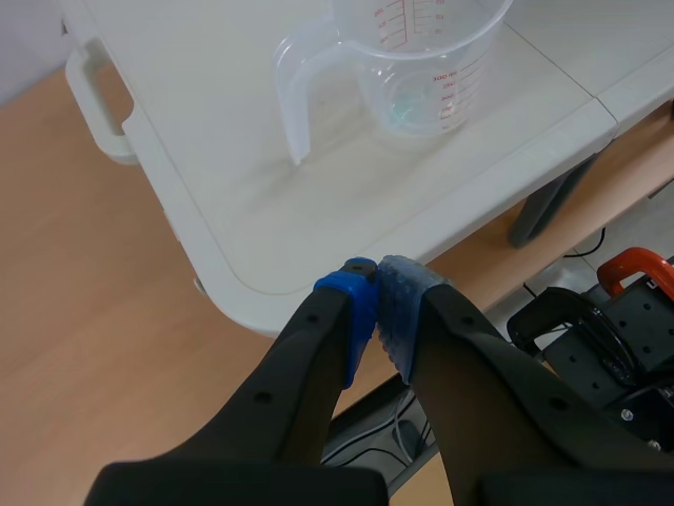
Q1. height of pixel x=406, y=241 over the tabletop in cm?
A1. It's 22.4 centimeters up.

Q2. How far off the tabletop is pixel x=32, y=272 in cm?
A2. It's 0.0 centimeters up.

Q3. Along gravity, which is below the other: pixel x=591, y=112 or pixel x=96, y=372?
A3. It's pixel x=96, y=372.

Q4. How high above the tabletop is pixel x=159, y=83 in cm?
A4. Its height is 23.0 centimeters.

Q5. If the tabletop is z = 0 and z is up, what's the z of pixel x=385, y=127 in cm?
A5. Its height is 22.3 centimeters.

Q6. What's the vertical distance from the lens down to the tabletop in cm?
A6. It's 46.4 centimeters up.

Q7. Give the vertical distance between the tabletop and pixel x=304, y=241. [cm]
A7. It's 22.6 centimeters up.

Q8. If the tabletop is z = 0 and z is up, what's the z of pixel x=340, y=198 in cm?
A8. Its height is 22.4 centimeters.

